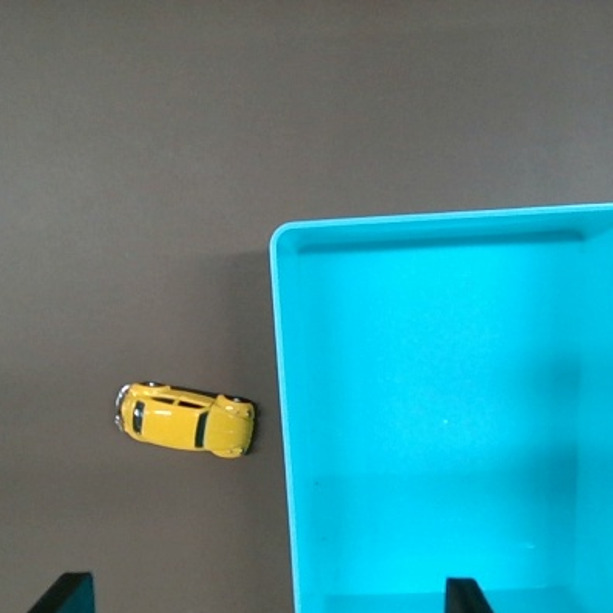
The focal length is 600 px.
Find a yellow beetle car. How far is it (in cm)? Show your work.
Location: (167, 416)
Edge pixels: (116, 406), (251, 431)
Apparent size = sqrt((251 - 116)**2 + (431 - 406)**2) = 137 px
True size ~ 11.0 cm
Depth = focal length * true size / apparent size = 600 * 11.0 / 137 = 48.2 cm
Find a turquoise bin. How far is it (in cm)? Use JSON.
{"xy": [470, 355], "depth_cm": 47.5}
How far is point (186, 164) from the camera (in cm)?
45.8
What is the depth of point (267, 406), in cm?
48.8
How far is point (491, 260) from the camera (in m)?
0.462
